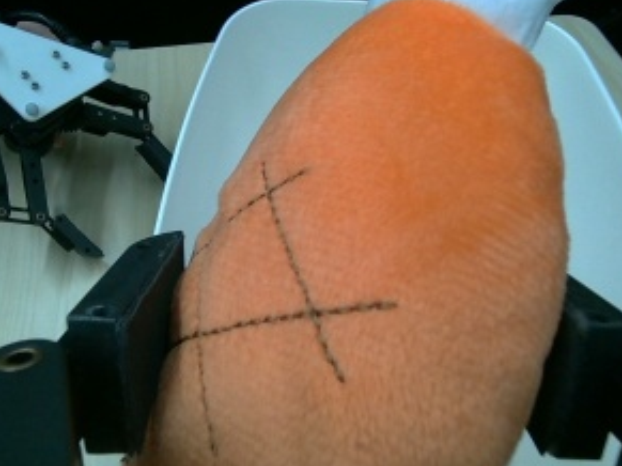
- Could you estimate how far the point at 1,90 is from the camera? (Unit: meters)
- 0.229 meters.
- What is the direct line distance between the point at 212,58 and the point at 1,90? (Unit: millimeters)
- 113 millimeters.
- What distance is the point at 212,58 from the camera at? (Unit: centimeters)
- 22.4 centimeters.
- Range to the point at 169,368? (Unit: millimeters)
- 74 millimeters.
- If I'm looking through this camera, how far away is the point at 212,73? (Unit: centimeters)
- 22.8 centimeters.
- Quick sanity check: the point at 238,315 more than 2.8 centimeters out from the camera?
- Yes.
